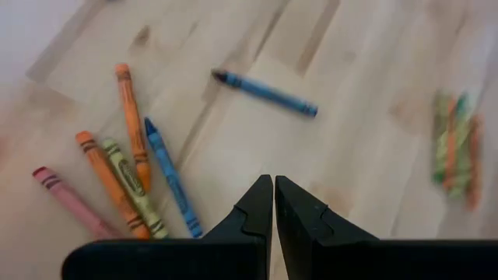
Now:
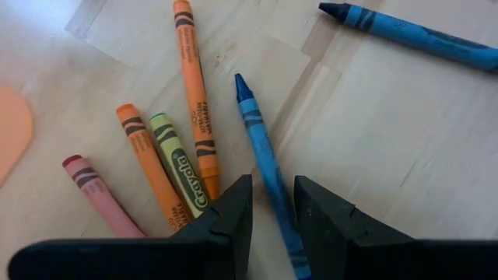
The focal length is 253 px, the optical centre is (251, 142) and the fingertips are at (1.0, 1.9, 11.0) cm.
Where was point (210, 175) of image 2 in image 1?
[145, 175]
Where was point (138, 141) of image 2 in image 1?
[93, 155]
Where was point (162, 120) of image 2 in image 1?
[110, 142]
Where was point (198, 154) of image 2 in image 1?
[136, 162]
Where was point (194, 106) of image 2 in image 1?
[133, 132]
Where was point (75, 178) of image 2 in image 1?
[44, 183]
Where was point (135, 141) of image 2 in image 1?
[91, 156]
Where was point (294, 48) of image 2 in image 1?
[197, 96]
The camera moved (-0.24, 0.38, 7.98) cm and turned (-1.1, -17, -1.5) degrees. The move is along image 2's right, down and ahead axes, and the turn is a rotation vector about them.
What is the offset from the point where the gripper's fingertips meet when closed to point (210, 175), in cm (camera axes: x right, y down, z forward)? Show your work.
In image 1: (145, 175)
Lens distortion: small
Without the rotation = (145, 175) rotated by (1.1, 17, 1.5) degrees = (225, 166)
Parallax in x = 225 - 210 = 15 px
Pixels from centre = 225 - 251 = -26 px
Depth = (focal length * move right - pixels from centre * move ahead) / parallax = (253 * (-0.24) - (-26) * 7.98) / 15 = (-60.72 - (-207.48)) / 15 = 146.76 / 15 = 9.8 cm
Right of the camera = (x - centre x) * depth / focal length = (210 - 251) * 9.8 / 253 = -1.6 cm
Down from the camera = (y - centre y) * depth / focal length = (175 - 142) * 9.8 / 253 = 1.3 cm
Offset = (right, down, depth) - fingertips = (-1.6, 1.3, 9.8) - (1.0, 1.9, 11.0) = (-2.6, -0.6, -1.2) cm
Between the fingers? maybe
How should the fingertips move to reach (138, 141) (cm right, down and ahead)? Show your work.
In image 1: (93, 155)
Lens distortion: small
Without the rotation = (93, 155) rotated by (1.1, 17, 1.5) degrees = (183, 146)
Parallax in x = 183 - 138 = 45 px
Pixels from centre = 183 - 251 = -68 px
Depth = (focal length * move right - pixels from centre * move ahead) / parallax = (253 * (-0.24) - (-68) * 7.98) / 45 = (-60.72 - (-542.64)) / 45 = 481.92 / 45 = 10.7 cm
Right of the camera = (x - centre x) * depth / focal length = (138 - 251) * 10.7 / 253 = -4.8 cm
Down from the camera = (y - centre y) * depth / focal length = (141 - 142) * 10.7 / 253 = 0.0 cm
Offset = (right, down, depth) - fingertips = (-4.8, 0.0, 10.7) - (1.0, 1.9, 11.0) = (-5.8, -1.9, -0.3) cm
Between the fingers? no
